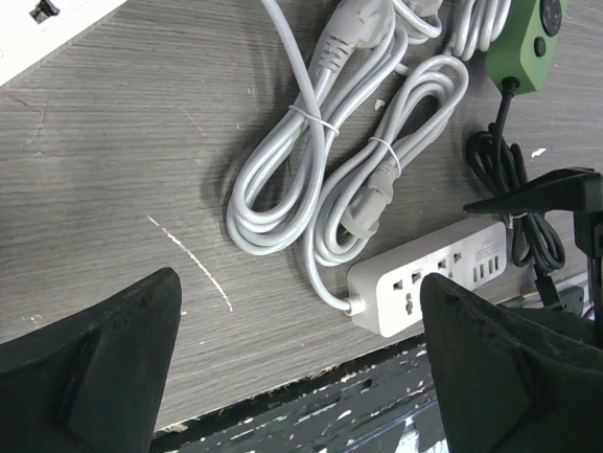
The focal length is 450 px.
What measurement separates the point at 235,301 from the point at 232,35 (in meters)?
0.158

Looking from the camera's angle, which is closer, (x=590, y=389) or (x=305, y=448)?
(x=590, y=389)

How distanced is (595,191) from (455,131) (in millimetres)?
147

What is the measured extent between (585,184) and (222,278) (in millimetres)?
219

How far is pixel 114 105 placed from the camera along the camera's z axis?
22.6cm

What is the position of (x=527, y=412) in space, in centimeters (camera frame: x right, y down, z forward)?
(3.9, 3.2, 7.6)

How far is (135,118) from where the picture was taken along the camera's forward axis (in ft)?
0.765

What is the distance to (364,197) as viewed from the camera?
11.21 inches

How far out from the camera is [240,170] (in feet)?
0.824

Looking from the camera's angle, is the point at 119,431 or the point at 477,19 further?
the point at 477,19

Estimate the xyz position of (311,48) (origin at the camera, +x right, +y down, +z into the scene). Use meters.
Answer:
(0.007, -0.113, 0.288)

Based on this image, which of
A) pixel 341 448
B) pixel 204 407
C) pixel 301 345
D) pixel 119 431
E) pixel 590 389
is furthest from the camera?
pixel 341 448

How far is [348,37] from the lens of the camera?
252 millimetres

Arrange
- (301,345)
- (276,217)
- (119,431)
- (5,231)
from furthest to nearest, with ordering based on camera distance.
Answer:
(301,345) > (276,217) > (5,231) > (119,431)

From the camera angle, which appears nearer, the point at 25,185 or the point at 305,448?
the point at 25,185

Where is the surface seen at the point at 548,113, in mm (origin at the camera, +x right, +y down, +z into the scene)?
(257, -118, 465)

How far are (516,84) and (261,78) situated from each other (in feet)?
0.688

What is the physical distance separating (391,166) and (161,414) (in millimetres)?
212

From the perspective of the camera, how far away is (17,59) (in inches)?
6.93

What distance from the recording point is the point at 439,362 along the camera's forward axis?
12.5 cm

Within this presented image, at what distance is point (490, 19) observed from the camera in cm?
32.8

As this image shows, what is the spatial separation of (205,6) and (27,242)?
0.499 feet

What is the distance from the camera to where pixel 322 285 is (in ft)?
0.984
